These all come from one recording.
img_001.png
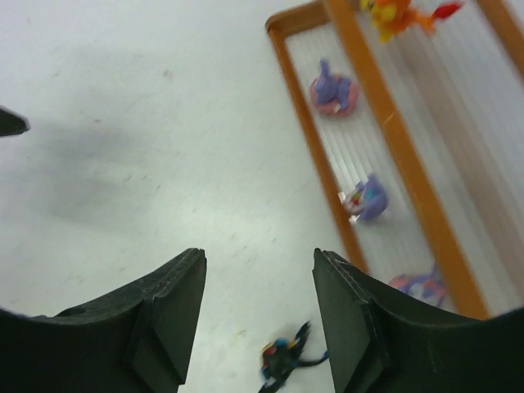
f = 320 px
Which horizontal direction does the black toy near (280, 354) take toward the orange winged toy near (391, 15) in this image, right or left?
right
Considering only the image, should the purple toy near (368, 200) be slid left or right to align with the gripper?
left
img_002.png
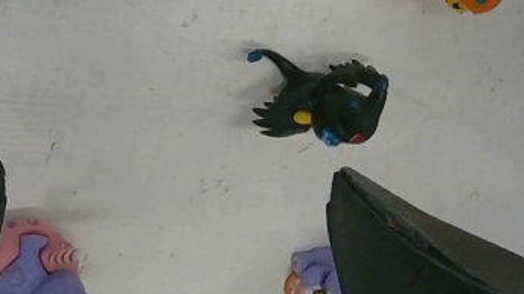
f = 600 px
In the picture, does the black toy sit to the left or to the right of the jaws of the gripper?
right
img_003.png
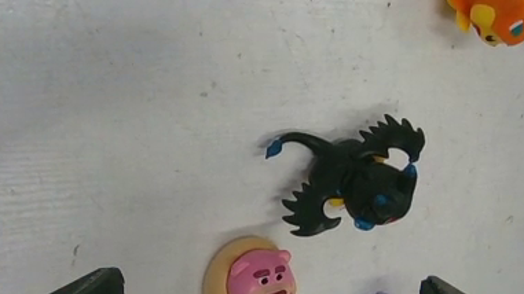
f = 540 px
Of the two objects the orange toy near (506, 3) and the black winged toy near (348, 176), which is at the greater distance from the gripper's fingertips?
the orange toy
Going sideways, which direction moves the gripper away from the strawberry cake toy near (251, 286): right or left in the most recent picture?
right
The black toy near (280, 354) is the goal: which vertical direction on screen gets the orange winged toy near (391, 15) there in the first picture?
down
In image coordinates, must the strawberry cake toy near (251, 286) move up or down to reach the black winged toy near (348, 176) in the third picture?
up
